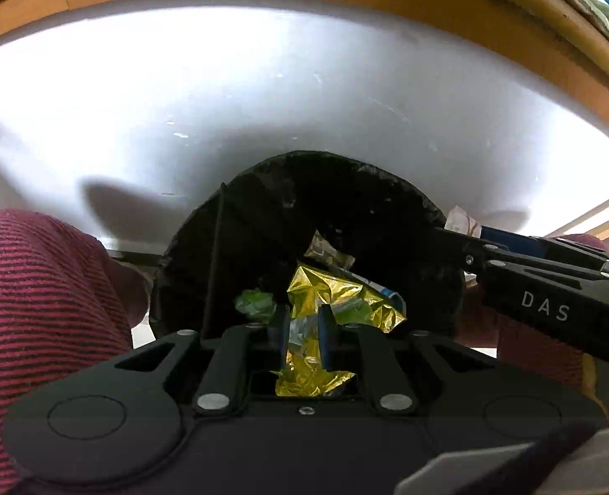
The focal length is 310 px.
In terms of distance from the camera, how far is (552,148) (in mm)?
257

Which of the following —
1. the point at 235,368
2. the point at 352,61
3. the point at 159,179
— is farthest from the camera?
the point at 159,179

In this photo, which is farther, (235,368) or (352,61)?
(352,61)

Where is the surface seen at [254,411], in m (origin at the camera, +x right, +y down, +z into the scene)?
(-0.011, 0.035, 0.059)

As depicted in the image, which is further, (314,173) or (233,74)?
(314,173)

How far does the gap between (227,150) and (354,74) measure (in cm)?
15.4

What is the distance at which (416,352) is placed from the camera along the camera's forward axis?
0.274 ft

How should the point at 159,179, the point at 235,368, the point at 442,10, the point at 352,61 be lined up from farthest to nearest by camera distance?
the point at 159,179, the point at 352,61, the point at 442,10, the point at 235,368

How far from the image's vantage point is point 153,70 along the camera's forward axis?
20.2cm

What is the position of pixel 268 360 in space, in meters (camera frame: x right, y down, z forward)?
(-0.012, 0.037, 0.097)

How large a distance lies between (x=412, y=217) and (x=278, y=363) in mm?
272

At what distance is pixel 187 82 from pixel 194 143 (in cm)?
8.2

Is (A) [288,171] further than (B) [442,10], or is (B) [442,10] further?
(A) [288,171]

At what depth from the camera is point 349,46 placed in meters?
0.189

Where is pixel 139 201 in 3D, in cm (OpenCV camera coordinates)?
(-23.6, -6.4, 39.8)

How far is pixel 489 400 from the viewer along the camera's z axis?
0.053 m

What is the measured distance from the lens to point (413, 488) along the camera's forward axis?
0.036 m

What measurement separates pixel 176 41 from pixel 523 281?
25.6 cm

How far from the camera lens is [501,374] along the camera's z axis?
0.062 metres

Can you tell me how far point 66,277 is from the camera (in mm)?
170

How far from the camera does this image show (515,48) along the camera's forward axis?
140 millimetres

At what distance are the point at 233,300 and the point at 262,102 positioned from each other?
211 mm

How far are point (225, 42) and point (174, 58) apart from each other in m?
0.044
